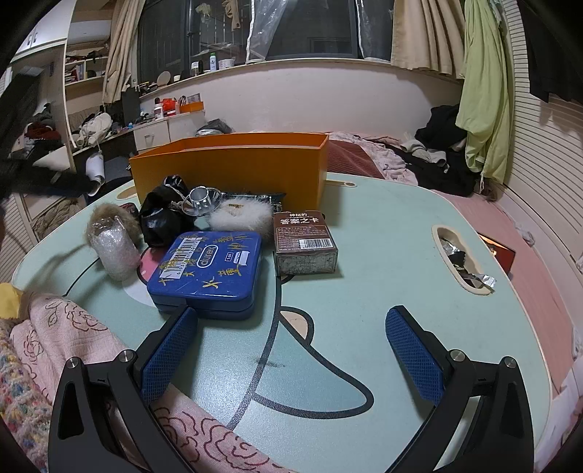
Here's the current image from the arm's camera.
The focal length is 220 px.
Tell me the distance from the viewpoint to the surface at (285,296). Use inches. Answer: 5.2
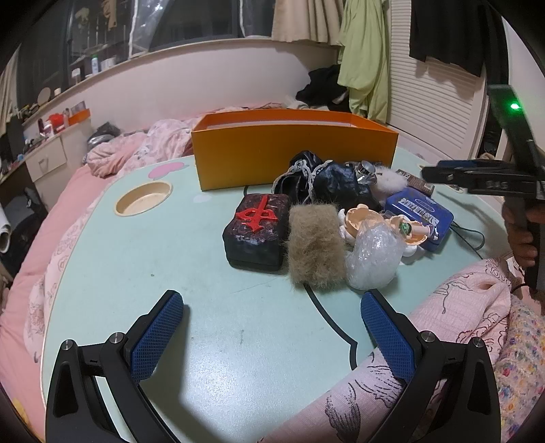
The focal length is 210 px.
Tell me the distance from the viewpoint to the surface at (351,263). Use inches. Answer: 4.5
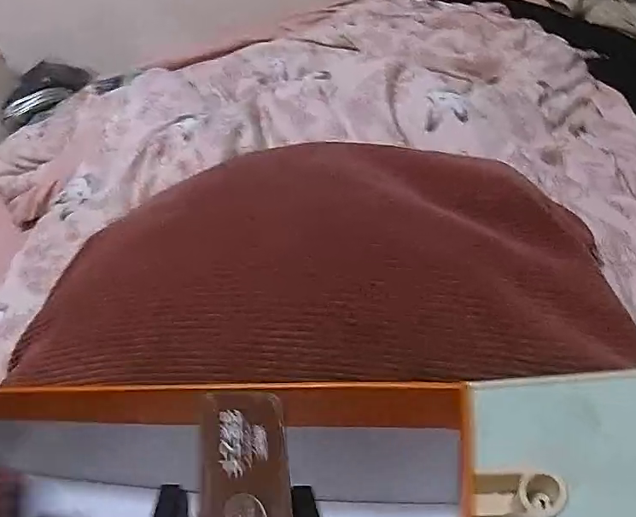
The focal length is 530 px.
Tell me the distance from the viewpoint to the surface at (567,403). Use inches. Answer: 7.4
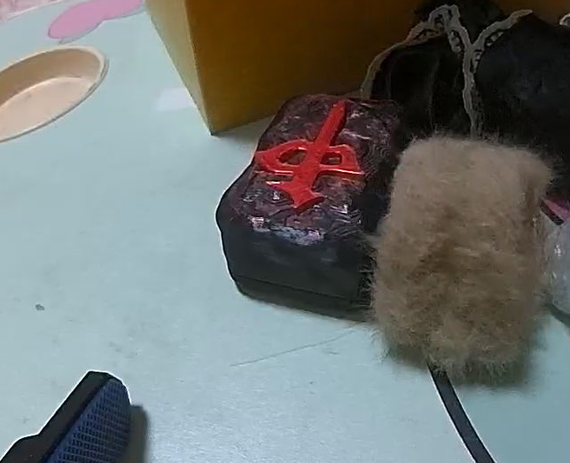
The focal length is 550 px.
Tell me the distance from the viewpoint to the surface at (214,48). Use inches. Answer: 6.5
